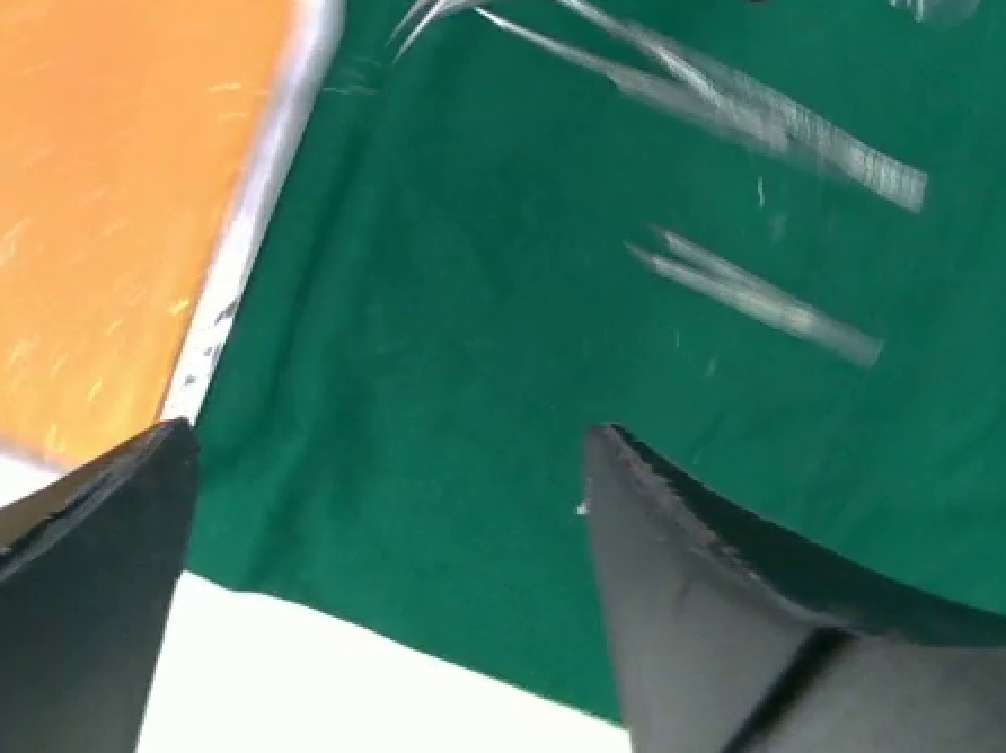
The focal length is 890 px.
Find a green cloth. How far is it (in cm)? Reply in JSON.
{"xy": [449, 312], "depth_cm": 37.5}
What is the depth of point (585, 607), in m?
0.398
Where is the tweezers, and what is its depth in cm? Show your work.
Position in the image: (693, 267)
Edges: (664, 253), (876, 358)
Span in pixels = √((876 - 664)² + (358 - 253)²) = 237 px
Actual span ≈ 10.5 cm
Distance from the camera = focal length · actual span / span in pixels = 890 · 10.5 / 237 = 39.4 cm
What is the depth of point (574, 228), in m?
0.374
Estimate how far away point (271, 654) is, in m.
0.402
